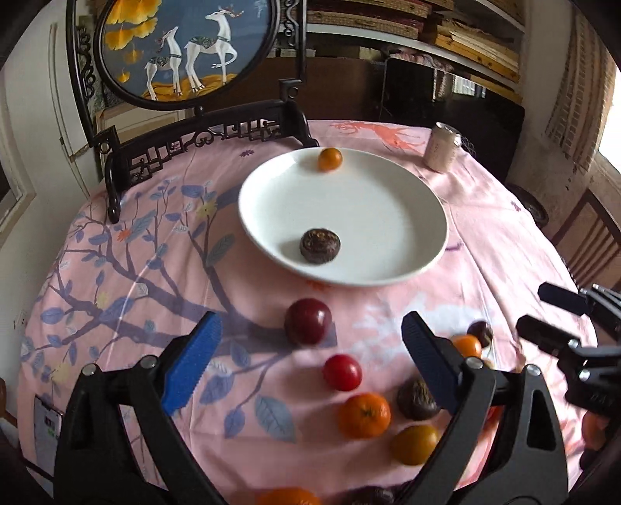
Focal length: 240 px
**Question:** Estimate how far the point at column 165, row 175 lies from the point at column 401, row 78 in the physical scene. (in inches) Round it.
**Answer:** I get 41 inches.

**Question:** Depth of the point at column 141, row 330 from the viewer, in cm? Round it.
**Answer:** 18 centimetres or so.

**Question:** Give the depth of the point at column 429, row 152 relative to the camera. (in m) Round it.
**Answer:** About 0.40 metres.

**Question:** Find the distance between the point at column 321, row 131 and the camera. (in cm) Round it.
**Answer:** 50 centimetres from the camera.

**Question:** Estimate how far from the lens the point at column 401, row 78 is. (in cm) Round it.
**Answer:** Roughly 83 centimetres from the viewpoint.

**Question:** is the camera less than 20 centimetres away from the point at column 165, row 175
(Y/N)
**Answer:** N

